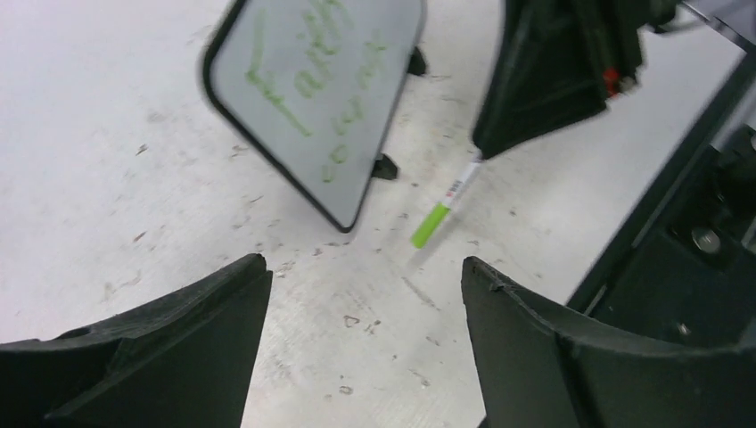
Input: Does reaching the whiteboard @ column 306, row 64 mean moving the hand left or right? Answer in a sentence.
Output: Measured against the claw, the whiteboard @ column 306, row 64 lies left.
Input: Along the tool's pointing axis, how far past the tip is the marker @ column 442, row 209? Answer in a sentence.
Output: The approach depth from the fingertips to the marker @ column 442, row 209 is about 12 cm.
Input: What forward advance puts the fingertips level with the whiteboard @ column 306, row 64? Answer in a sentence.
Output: In the pointing direction, the distance still to close between the jaws and the whiteboard @ column 306, row 64 is 16 cm.
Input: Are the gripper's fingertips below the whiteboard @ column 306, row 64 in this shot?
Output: Yes.
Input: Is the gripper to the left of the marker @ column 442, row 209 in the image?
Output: yes
